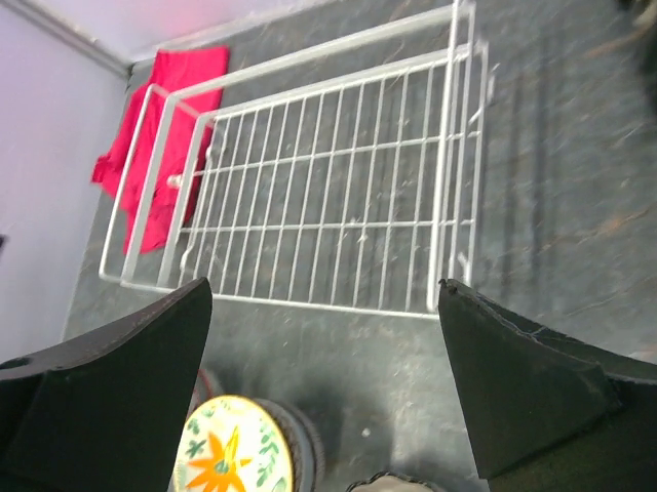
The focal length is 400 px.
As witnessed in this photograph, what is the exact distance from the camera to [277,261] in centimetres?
50.8

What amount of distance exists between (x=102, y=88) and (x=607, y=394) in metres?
1.016

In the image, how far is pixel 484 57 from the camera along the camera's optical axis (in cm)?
42.2

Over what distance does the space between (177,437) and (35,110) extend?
87.0cm

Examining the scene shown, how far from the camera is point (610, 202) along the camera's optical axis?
335mm

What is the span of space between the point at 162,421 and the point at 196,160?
20.61 inches

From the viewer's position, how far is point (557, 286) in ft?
1.117

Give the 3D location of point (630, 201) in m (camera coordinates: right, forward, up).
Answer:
(0.250, 0.328, 0.038)

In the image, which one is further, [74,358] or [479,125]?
[479,125]

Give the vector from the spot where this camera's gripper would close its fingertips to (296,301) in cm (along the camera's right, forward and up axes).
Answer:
(-3.6, 32.8, -4.8)

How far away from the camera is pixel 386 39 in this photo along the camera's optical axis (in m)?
0.501

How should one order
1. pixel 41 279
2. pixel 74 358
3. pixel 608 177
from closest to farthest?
pixel 74 358, pixel 608 177, pixel 41 279

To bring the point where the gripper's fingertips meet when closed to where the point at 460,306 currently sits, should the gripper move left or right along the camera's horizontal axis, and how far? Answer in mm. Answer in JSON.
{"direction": "right", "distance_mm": 43}

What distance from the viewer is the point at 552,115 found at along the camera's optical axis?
37.5 cm

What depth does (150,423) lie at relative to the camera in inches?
3.90

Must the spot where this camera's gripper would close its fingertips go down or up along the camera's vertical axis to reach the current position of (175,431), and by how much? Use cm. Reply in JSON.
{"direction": "down", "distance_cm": 3.6}

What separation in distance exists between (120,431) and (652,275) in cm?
37.2

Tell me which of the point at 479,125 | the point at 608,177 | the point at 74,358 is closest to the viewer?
the point at 74,358

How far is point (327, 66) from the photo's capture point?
0.544 meters

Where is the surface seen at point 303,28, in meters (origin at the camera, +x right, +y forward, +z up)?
(-0.037, 0.588, 0.324)

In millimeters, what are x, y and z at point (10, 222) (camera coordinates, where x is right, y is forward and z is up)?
(-582, 727, 45)

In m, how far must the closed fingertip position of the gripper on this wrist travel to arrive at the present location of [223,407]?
0.267

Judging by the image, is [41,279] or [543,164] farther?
[41,279]

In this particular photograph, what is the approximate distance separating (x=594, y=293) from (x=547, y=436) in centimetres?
30.5

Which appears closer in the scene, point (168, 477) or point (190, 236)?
point (168, 477)

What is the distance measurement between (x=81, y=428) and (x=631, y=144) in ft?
1.377

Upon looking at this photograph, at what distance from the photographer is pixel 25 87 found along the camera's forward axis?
2.410 feet
